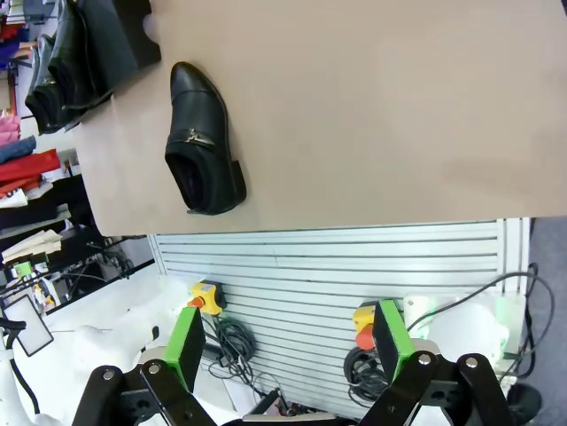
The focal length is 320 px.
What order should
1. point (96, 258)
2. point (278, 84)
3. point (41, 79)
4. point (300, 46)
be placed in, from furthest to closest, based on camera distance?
point (96, 258) → point (41, 79) → point (278, 84) → point (300, 46)

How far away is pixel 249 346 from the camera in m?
0.874

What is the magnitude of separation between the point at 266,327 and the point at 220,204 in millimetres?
478

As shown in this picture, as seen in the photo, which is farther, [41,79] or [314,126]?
[41,79]

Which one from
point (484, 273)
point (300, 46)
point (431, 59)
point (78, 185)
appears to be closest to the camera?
point (431, 59)

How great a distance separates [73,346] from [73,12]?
2.751 feet

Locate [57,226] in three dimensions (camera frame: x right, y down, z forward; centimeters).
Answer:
(-142.4, 4.3, 167.2)

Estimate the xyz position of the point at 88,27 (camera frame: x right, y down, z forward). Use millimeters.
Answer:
(-418, -412, 507)

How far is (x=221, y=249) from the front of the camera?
84.0 centimetres

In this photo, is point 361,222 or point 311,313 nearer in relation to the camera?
point 361,222

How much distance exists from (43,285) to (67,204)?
1354 mm

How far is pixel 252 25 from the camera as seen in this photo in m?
0.432

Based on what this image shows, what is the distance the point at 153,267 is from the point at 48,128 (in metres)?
0.788

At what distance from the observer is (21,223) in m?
1.392

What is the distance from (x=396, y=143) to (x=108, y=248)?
330.8 cm

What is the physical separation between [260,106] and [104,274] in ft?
11.706

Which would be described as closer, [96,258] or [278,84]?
[278,84]

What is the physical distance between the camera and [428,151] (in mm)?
365

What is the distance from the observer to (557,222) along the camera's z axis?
95.2 centimetres

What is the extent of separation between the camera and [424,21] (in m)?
0.309

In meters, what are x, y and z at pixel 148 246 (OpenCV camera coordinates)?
(-1.166, 0.227, 2.606)

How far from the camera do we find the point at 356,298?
0.655 meters

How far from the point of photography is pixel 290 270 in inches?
28.76
